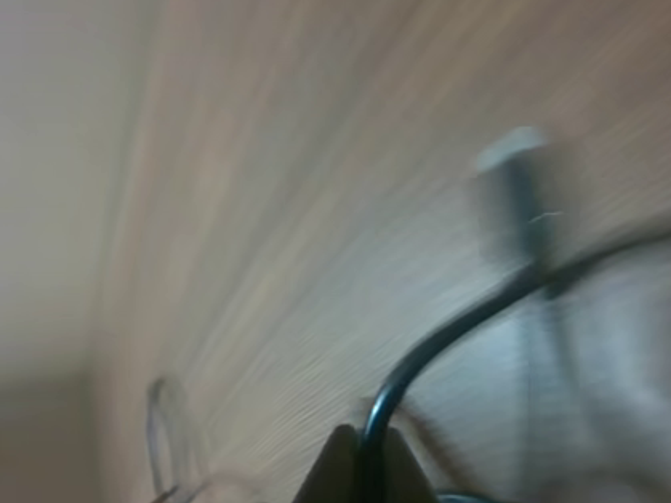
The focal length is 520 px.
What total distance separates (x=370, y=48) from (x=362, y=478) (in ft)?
0.49

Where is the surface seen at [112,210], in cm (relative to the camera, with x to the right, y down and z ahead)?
(-24.2, -4.4, 58.5)

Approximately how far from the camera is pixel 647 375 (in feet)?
0.33

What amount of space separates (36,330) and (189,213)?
0.51 meters

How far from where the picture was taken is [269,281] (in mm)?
259

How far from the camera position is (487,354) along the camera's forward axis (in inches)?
5.42

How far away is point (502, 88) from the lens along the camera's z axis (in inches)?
5.19

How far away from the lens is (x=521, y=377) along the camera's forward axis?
0.13 meters

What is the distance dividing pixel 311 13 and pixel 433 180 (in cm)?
10.7

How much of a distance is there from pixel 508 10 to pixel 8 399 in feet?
3.21

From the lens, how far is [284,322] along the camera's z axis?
246 millimetres

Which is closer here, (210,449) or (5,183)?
(210,449)

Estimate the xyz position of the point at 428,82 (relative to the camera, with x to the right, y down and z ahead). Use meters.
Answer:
(0.028, -0.051, 0.156)

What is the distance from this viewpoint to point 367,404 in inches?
7.38

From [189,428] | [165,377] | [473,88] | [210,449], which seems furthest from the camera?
[165,377]

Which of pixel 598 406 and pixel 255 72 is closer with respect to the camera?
pixel 598 406

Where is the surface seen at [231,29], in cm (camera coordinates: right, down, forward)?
(-5.8, -12.4, 29.6)

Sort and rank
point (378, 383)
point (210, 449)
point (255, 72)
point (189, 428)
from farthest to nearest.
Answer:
point (189, 428) > point (210, 449) > point (255, 72) > point (378, 383)

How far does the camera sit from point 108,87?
17.65 inches

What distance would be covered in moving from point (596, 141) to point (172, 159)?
35.7 cm

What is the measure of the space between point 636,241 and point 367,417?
11.7cm

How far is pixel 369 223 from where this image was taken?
0.18 metres

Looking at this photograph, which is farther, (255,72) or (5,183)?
(5,183)
